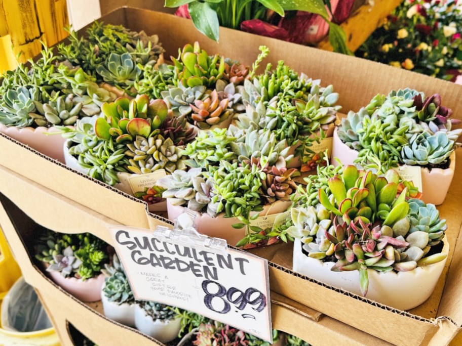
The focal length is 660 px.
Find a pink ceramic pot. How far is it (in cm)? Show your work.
Position in the image: (429, 177)
Edges: (333, 148), (448, 186)
Size in pixels = √((448 − 333)² + (186 − 148)²) = 121 px
Actual size ≈ 14.5 cm
Depth = focal length × actual size ÷ size in pixels = 660 × 14.5 ÷ 121 = 79.1 cm
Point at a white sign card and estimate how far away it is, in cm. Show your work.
Position in the image: (197, 277)
Edges: (110, 232), (270, 308)
Size in pixels = √((270 − 110)² + (308 − 232)²) = 177 px
Actual size ≈ 19.2 cm
Depth = focal length × actual size ÷ size in pixels = 660 × 19.2 ÷ 177 = 71.6 cm
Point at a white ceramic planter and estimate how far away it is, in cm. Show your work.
Position in the image: (379, 283)
Edges: (294, 269), (434, 288)
Size in pixels = √((434 − 294)² + (288 − 269)²) = 141 px
Actual size ≈ 14.3 cm
Depth = focal length × actual size ÷ size in pixels = 660 × 14.3 ÷ 141 = 66.9 cm
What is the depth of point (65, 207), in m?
0.809
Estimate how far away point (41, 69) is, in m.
0.859
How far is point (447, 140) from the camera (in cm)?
76.0
